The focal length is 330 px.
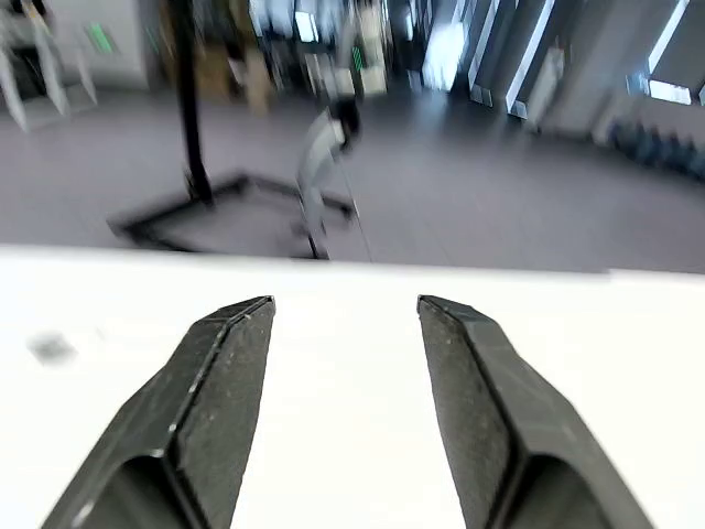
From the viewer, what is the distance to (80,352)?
282 mm

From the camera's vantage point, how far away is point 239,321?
0.076 m

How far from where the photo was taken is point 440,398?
85 millimetres

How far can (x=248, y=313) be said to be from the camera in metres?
0.082

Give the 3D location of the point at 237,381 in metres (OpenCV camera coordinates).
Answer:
(-0.025, 0.021, 0.074)

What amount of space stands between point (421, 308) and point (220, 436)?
6.2 centimetres

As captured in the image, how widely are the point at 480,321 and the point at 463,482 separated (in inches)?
1.33

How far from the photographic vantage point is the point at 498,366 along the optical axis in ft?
0.207

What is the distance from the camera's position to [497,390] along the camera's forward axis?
0.193ft

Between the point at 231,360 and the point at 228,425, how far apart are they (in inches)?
0.51

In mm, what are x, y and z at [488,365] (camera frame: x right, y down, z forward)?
(26, 15, 63)

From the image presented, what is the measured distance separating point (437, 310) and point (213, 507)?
0.063 metres

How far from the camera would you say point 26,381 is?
25.2 cm

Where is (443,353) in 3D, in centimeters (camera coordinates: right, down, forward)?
(2.3, 1.6, 8.1)

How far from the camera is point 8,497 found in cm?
19.3

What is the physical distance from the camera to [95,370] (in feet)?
0.886
